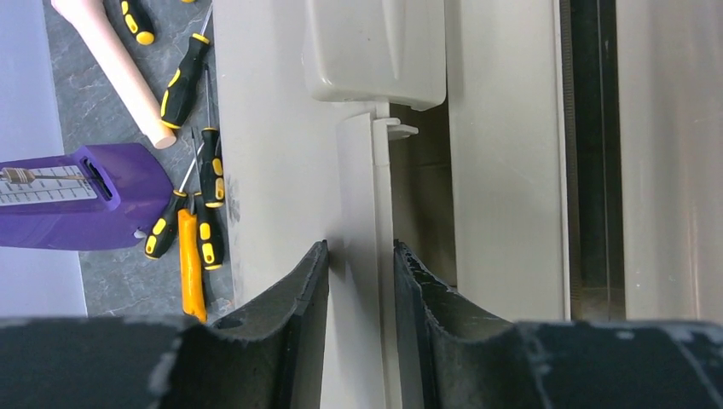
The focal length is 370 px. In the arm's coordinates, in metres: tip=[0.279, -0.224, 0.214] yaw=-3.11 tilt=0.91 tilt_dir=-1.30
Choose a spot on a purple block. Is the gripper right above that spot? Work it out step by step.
Purple block: at (86, 196)
Going straight down, the gripper lands at: (362, 251)
Error right in the image ≈ -0.324 m
Error up in the image ≈ 0.027 m
Image right, in the arm's axes = (cos(yaw), sin(yaw)) = (cos(-3.11), sin(-3.11)) = (-1.000, -0.032)
Image up, in the arm's axes = (-sin(yaw), cos(yaw)) = (0.032, -1.000)
Move = error right · image right + error up · image up = -0.324 · (-1.000, -0.032) + 0.027 · (0.032, -1.000) = (0.325, -0.017) m
Goal = tip + move = (0.279, -0.224) + (0.325, -0.017) = (0.604, -0.241) m
Length of the move = √(0.325² + (-0.017)²) = 0.325 m
Lined up (within 0.02 m)? 0.325 ≥ 0.02, so no
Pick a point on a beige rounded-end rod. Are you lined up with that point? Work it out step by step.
Beige rounded-end rod: at (119, 69)
Going straight down, the gripper lands at: (362, 251)
Error right in the image ≈ -0.335 m
Error up in the image ≈ 0.169 m
Image right, in the arm's axes = (cos(yaw), sin(yaw)) = (cos(-3.11), sin(-3.11)) = (-1.000, -0.032)
Image up, in the arm's axes = (-sin(yaw), cos(yaw)) = (0.032, -1.000)
Move = error right · image right + error up · image up = -0.335 · (-1.000, -0.032) + 0.169 · (0.032, -1.000) = (0.340, -0.158) m
Goal = tip + move = (0.279, -0.224) + (0.340, -0.158) = (0.619, -0.382) m
Length of the move = √(0.340² + (-0.158)²) = 0.375 m
Lined up (within 0.02 m)? 0.375 ≥ 0.02, so no
